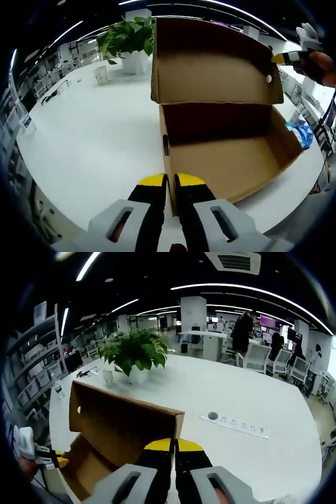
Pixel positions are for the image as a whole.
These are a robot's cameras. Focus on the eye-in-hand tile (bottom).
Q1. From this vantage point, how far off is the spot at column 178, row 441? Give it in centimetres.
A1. Looks like 10.0cm.

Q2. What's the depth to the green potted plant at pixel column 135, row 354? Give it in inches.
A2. Looks like 19.3in.

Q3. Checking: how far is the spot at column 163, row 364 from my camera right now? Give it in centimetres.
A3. About 54.9cm.

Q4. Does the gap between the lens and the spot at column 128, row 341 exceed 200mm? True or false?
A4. true

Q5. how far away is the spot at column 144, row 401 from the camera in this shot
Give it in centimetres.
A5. About 49.3cm from the camera.

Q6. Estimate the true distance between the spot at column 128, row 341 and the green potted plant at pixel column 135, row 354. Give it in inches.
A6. approx 3.1in

